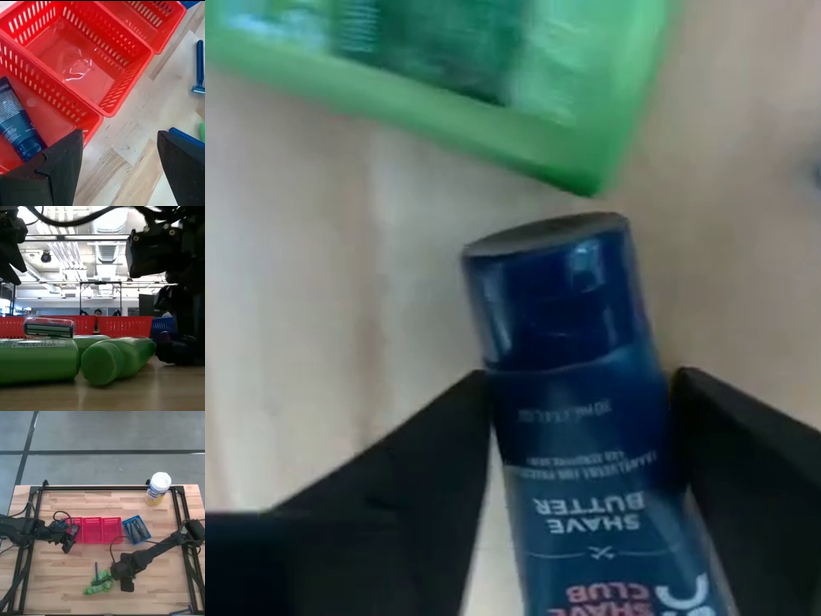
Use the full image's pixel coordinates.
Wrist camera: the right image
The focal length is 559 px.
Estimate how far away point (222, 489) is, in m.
0.13
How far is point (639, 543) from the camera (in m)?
0.09
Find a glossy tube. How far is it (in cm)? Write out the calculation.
Pixel: (572, 411)
Opposite edges: (498, 442), (669, 412)
Apparent size = √((669 - 498)² + (442 - 412)²) = 174 px
True size ≈ 2.9 cm
Depth = focal length · true size / apparent size = 559 · 2.9 / 174 = 9.3 cm
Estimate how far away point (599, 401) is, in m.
0.09
